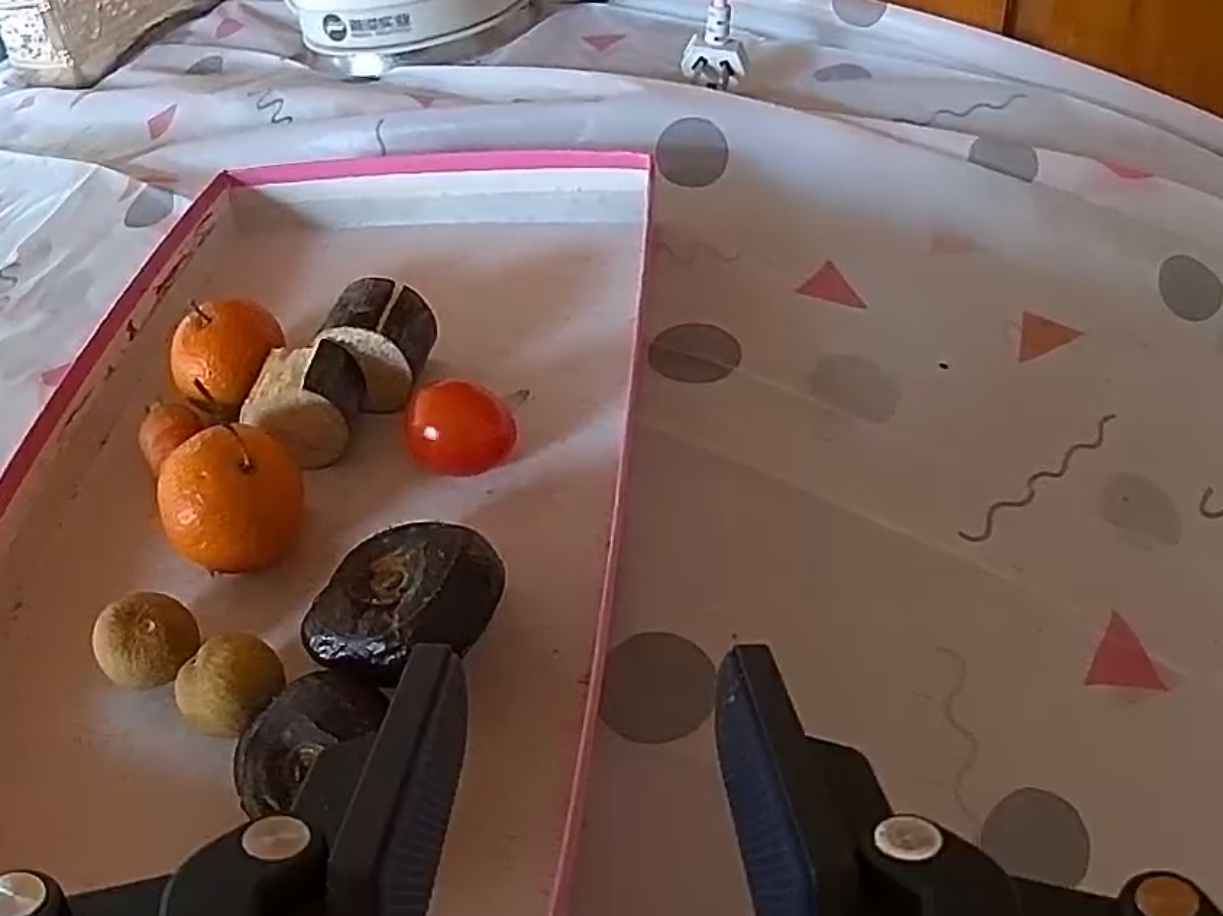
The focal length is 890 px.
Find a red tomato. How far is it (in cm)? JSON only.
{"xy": [459, 430], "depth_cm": 24.4}
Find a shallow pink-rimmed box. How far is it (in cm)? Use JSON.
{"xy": [0, 757], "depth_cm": 19.9}
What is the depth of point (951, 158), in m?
0.340
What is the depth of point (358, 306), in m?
0.264
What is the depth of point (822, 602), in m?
0.229
